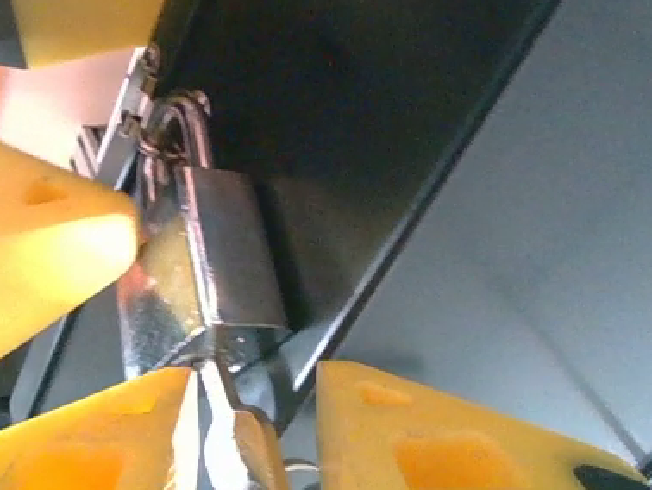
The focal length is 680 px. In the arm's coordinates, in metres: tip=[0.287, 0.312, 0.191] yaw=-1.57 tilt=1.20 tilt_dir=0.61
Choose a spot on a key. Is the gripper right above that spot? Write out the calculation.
Key: at (250, 461)
Spot straight below the gripper: (254, 400)
Offset right in the image ≈ 0.004 m
Offset up in the image ≈ -0.008 m
Image right, in the arm's axes = (cos(yaw), sin(yaw)) = (cos(-1.57), sin(-1.57)) = (0.001, -1.000)
Image up, in the arm's axes = (-sin(yaw), cos(yaw)) = (1.000, 0.001)
Move = offset right × image right + offset up × image up = 0.004 × (0.001, -1.000) + (-0.008) × (1.000, 0.001) = (-0.008, -0.004) m
Goal = tip + move = (0.287, 0.312) + (-0.008, -0.004) = (0.279, 0.308) m
Length of the move = √((-0.008)² + (-0.004)²) = 0.009 m
Lined up (within 0.02 m)? 0.009 < 0.02, so yes
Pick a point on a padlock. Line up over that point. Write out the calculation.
Padlock: at (214, 254)
Spot straight below the gripper: (254, 400)
Offset right in the image ≈ 0.000 m
Offset up in the image ≈ 0.020 m
Image right, in the arm's axes = (cos(yaw), sin(yaw)) = (cos(-1.57), sin(-1.57)) = (0.001, -1.000)
Image up, in the arm's axes = (-sin(yaw), cos(yaw)) = (1.000, 0.001)
Move = offset right × image right + offset up × image up = 0.000 × (0.001, -1.000) + 0.020 × (1.000, 0.001) = (0.020, 0.000) m
Goal = tip + move = (0.287, 0.312) + (0.020, 0.000) = (0.307, 0.312) m
Length of the move = √(0.020² + 0.000²) = 0.02000 m
Lined up before the move (within 0.02 m)? 0.02000 ≥ 0.02, so no
